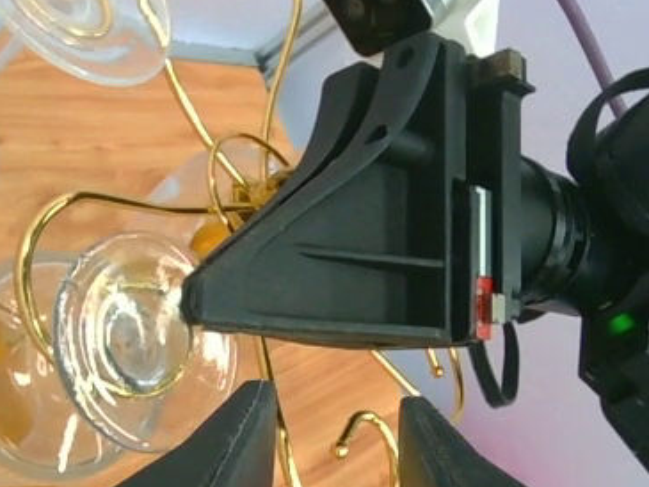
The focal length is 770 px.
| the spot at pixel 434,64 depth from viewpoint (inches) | 9.8 |
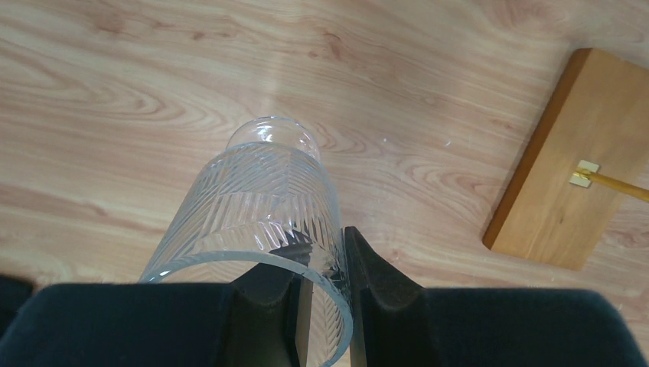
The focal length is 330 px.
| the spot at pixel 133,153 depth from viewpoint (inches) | 11.7 |
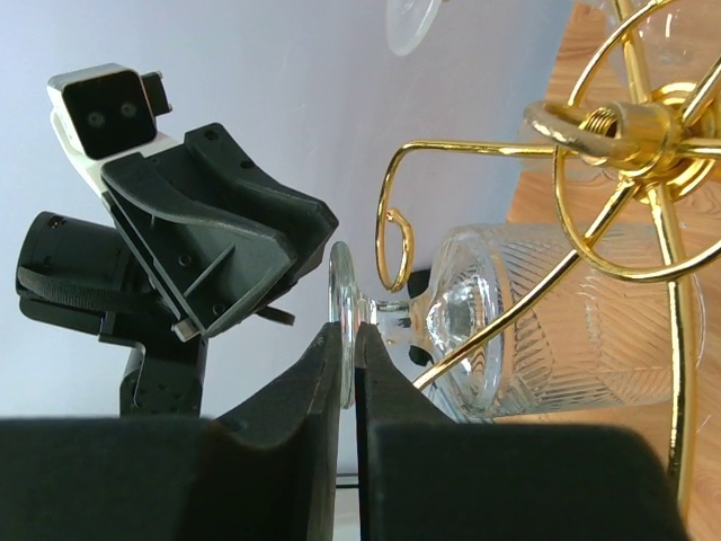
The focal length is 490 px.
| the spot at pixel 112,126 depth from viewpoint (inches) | 10.0 |
